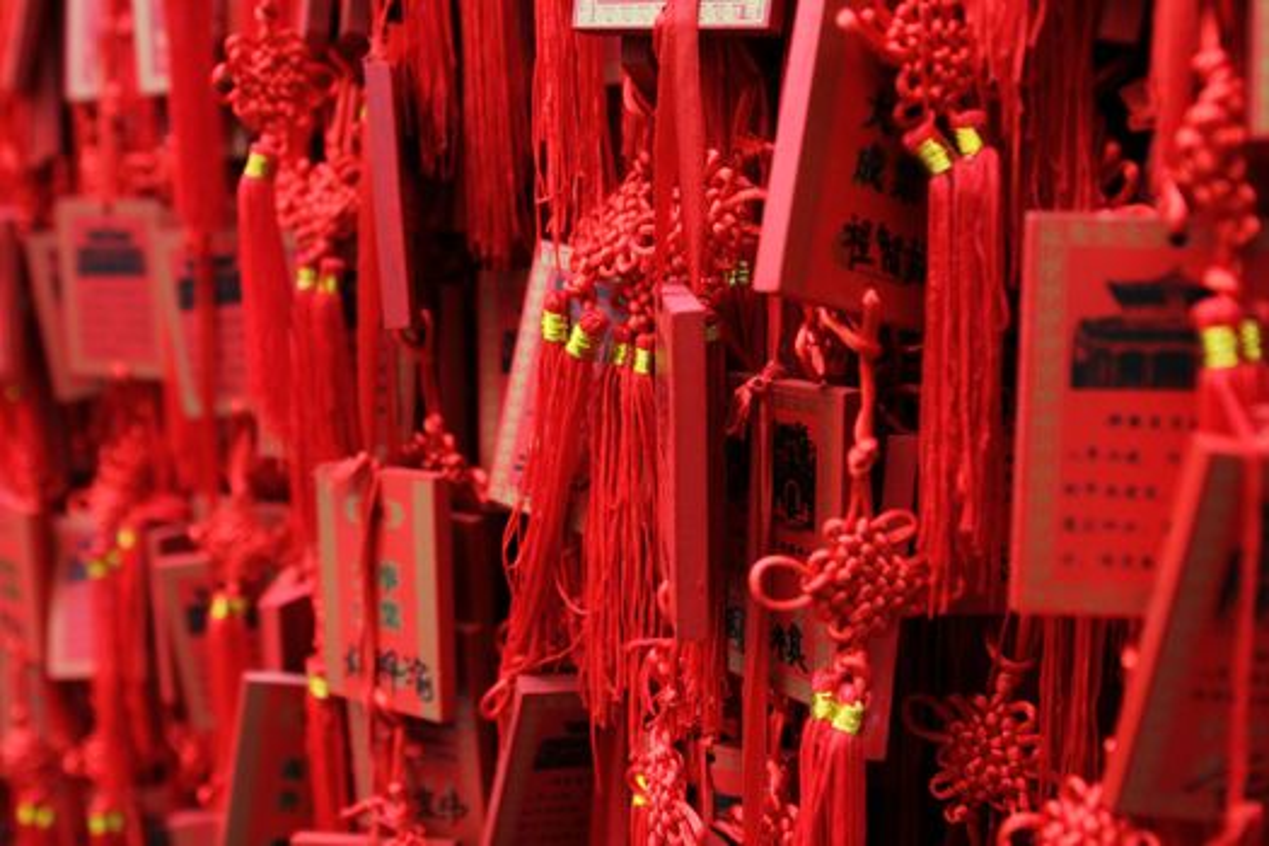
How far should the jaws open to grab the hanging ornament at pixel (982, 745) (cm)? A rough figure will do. 4
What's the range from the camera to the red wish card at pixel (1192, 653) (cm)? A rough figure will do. 60
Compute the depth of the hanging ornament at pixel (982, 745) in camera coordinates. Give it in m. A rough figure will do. 0.69
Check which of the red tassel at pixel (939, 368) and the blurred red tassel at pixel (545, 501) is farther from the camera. blurred red tassel
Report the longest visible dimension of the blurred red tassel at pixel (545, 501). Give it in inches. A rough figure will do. 5
